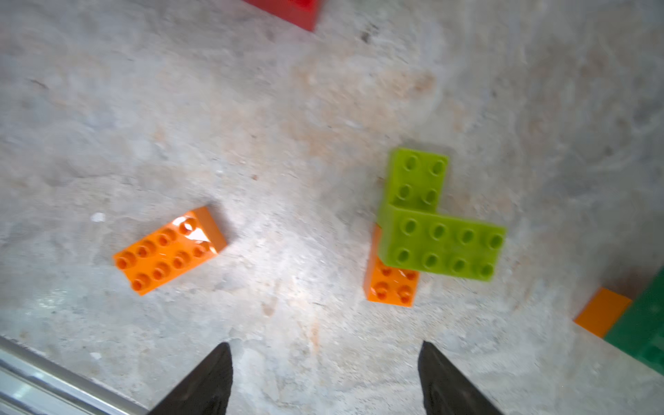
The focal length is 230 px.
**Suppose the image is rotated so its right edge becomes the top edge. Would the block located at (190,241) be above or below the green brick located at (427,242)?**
Below

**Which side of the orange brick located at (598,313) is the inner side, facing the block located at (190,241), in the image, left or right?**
Left

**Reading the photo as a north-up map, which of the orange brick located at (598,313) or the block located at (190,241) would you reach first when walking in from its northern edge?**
The block

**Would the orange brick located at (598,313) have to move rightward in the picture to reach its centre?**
No

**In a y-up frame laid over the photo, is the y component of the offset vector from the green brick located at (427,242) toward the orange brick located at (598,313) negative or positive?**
Negative

